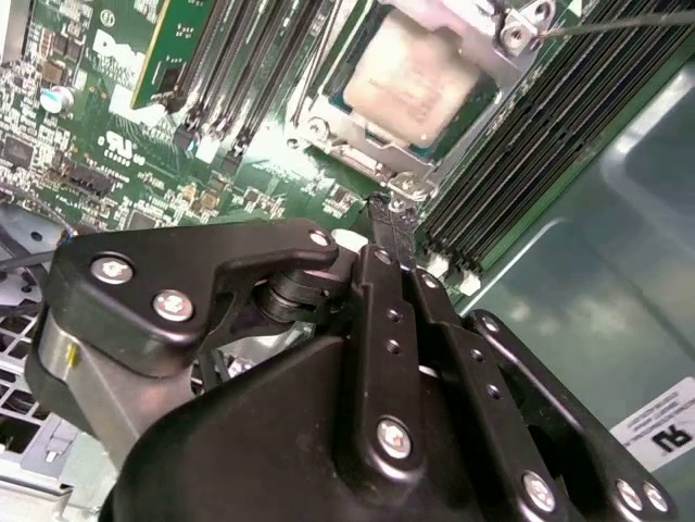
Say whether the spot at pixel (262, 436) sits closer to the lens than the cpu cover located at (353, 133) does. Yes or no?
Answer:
Yes
